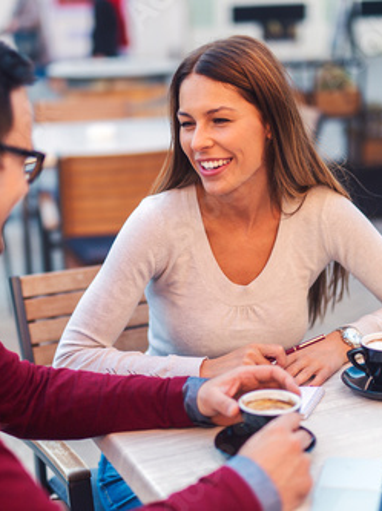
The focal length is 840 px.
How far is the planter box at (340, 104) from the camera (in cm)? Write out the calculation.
Edges: (315, 104), (361, 101)
Physical size ~ 28.6 cm
Apparent size = sqrt((361 - 315)**2 + (104 - 101)**2) = 46 px
Depth = focal length * physical size / apparent size = 840 * 28.6 / 46 = 522.3 cm
